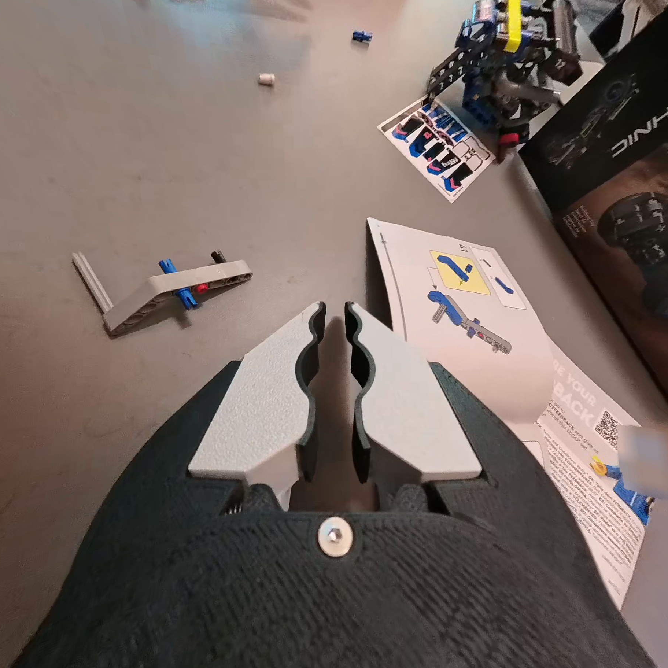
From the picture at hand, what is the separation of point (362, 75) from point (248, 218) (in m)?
0.17

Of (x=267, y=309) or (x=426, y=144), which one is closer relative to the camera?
(x=267, y=309)

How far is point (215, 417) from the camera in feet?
0.25

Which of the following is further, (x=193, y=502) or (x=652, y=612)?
(x=652, y=612)

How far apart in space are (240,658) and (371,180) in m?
0.22

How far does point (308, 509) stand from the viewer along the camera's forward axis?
13.0 cm

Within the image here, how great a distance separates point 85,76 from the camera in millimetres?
153

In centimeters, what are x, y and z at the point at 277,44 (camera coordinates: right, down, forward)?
(-3.9, -20.3, 20.5)

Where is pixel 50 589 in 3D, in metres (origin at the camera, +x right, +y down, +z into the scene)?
(-0.093, 0.084, 0.098)

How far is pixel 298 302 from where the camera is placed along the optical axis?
0.16 m

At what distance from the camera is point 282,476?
71 mm

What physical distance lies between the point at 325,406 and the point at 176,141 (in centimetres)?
16.2

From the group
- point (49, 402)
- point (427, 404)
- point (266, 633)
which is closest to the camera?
point (266, 633)

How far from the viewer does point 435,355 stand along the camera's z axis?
145 millimetres

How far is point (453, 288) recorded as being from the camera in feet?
0.56

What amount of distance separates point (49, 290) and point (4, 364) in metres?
0.03

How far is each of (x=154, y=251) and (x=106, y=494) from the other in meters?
0.10

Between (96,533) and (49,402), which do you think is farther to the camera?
(49,402)

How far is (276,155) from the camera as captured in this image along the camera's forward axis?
0.584 feet

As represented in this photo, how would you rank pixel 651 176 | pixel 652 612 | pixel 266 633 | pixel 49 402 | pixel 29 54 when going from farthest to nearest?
pixel 651 176 → pixel 652 612 → pixel 29 54 → pixel 49 402 → pixel 266 633

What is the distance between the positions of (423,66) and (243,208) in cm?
22.9

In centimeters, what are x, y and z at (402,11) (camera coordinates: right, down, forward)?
(6.4, -29.9, 27.0)

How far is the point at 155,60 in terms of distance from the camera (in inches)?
6.68
